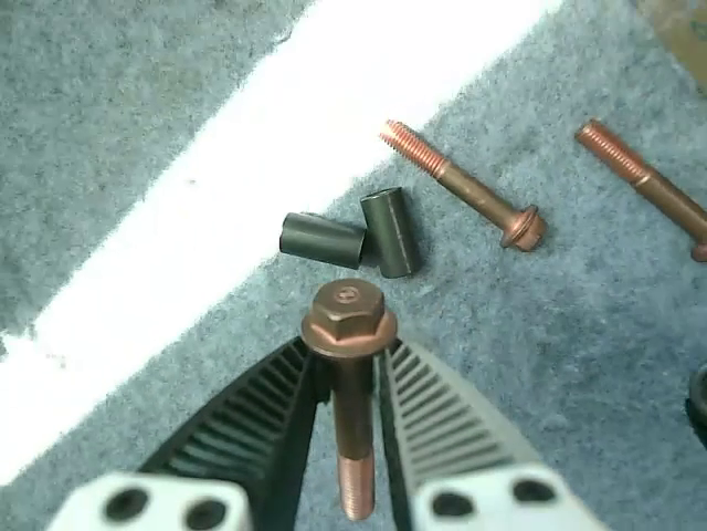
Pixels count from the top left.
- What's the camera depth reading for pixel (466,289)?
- Close to 8.5 inches.
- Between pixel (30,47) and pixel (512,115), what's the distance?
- My estimate is 8.1 inches.
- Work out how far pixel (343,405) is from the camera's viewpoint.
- It's about 4.8 inches away.
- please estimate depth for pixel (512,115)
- Close to 7.8 inches.
